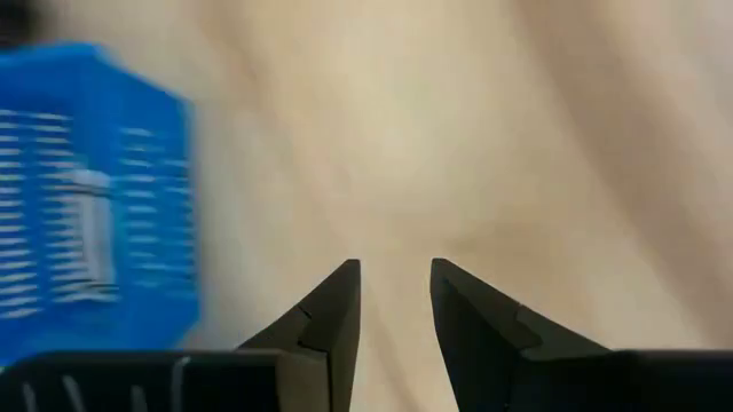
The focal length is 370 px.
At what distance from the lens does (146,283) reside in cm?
17.0

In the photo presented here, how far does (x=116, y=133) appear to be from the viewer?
154mm

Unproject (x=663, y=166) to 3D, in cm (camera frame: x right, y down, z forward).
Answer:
(11.4, -1.6, 14.0)

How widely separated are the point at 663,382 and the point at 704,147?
14.4 cm

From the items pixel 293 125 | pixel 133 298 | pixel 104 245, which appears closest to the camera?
pixel 133 298

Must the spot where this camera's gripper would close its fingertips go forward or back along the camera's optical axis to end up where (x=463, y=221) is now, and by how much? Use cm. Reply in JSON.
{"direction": "forward", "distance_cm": 5.7}

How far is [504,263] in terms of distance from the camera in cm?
16.2

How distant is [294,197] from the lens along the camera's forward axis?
192 mm

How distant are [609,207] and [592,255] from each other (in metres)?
0.021

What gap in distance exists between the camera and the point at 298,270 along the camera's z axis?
7.72 inches

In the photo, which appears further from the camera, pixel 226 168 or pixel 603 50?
pixel 226 168

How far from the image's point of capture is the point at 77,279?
0.224m

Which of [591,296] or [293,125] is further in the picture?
[293,125]

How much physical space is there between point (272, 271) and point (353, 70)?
0.112m

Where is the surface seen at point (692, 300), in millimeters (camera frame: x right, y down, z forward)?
(127, 35, 141)

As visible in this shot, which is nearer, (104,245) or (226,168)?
(226,168)

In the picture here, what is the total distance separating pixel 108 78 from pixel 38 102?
0.188ft

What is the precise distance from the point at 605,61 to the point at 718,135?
0.156 ft

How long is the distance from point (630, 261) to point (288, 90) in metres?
0.170

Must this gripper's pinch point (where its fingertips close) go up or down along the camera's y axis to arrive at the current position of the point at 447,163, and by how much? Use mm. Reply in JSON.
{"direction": "up", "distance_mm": 39}

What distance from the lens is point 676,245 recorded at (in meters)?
0.141

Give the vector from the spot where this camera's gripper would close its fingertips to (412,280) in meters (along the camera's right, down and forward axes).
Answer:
(0.013, 0.016, 0.068)

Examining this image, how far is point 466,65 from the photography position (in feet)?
0.520

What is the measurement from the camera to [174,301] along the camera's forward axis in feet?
0.622

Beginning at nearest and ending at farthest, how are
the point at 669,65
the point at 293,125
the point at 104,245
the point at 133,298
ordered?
the point at 669,65 → the point at 133,298 → the point at 293,125 → the point at 104,245

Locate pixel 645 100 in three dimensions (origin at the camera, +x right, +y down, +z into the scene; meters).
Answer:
(0.107, -0.041, 0.139)

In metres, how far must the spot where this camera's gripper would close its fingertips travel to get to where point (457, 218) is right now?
0.067
